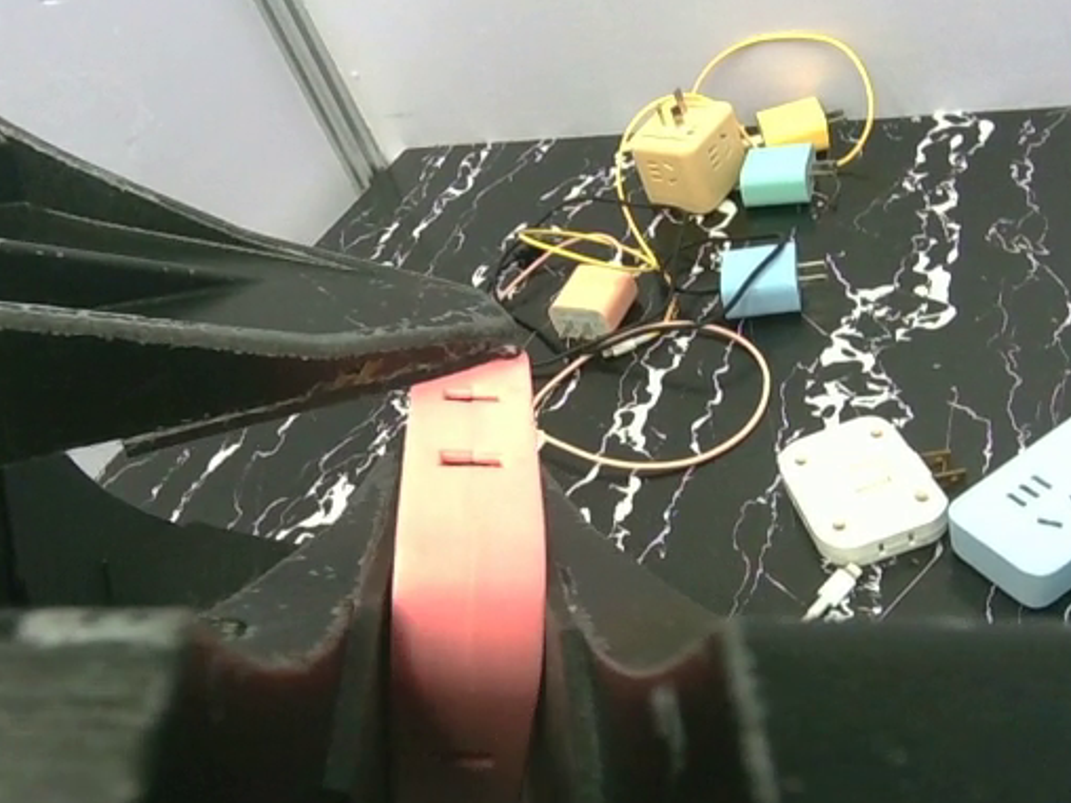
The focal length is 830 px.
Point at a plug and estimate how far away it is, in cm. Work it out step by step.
Pixel: (688, 146)
Endpoints: (670, 103), (713, 208)
Size in the image = √((713 - 670)² + (208 - 103)²) = 113 px
Actual size ≈ 7.8 cm
Distance from the camera = focal length · actual size / size in the image = 830 · 7.8 / 113 = 57.3 cm
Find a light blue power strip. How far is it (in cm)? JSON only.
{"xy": [1048, 515], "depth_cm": 31.1}
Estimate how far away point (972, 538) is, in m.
0.320
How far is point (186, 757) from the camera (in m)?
0.042
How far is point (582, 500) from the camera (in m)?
0.439
